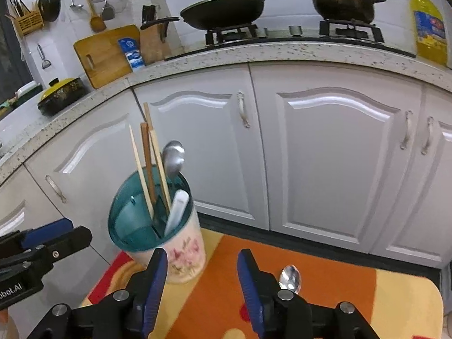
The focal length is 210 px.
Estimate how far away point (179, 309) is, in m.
0.28
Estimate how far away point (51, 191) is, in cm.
52.3
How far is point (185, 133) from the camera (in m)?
0.71
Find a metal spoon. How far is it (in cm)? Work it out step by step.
Location: (173, 151)
Edges: (173, 140), (173, 179)
Size in the image = 179 - 140 = 39 px
True size ~ 5.3 cm
Depth = focal length * true size / size in the image = 210 * 5.3 / 39 = 28.5 cm
